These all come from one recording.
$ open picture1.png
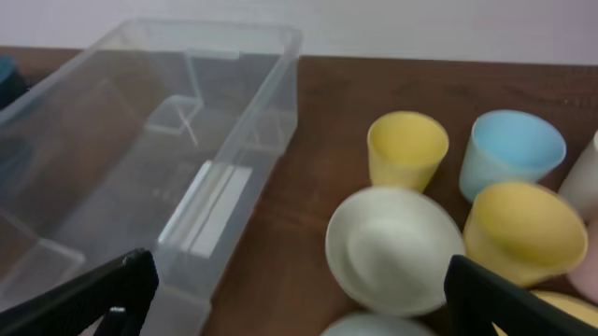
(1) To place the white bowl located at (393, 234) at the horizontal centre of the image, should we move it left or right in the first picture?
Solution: Left.
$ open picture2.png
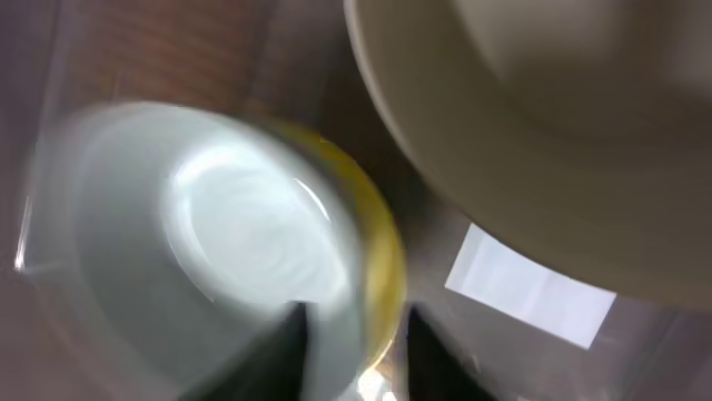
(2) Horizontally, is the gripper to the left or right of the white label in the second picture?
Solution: Left.
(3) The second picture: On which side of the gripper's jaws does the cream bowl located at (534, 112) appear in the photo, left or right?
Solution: Right.
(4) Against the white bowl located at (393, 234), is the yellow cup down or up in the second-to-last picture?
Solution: Up.
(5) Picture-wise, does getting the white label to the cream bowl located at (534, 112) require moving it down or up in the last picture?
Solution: Up.
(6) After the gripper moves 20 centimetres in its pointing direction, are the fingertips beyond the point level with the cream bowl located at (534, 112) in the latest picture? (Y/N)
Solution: Y.
